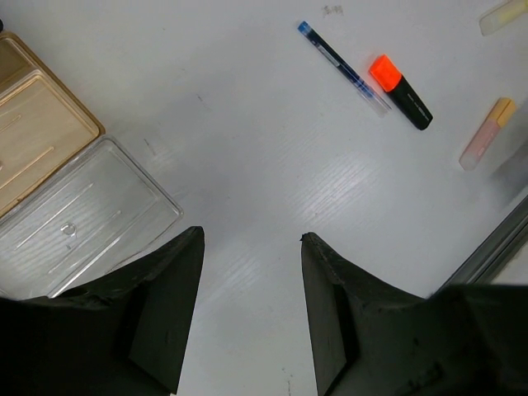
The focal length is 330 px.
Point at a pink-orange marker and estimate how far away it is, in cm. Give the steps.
Location: (499, 115)
Opposite edges: (464, 168), (511, 99)
Size in pixels = √((511 - 464)² + (168 - 99)²) = 83 px
True size ≈ 11.7 cm
Depth = focal length × true size / size in pixels = 330 × 11.7 / 83 = 46.5 cm
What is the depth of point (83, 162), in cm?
27.2
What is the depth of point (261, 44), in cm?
31.7
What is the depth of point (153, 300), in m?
0.085
